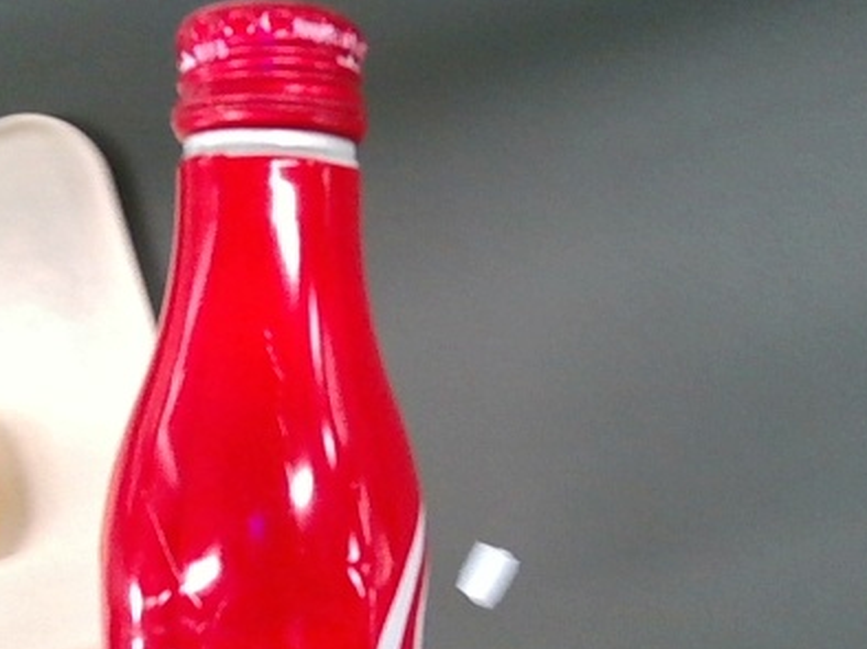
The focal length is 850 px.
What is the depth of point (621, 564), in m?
0.423
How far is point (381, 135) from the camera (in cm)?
38.2
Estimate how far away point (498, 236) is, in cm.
39.1
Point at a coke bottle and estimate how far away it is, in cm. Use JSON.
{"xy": [267, 524], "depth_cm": 11.2}
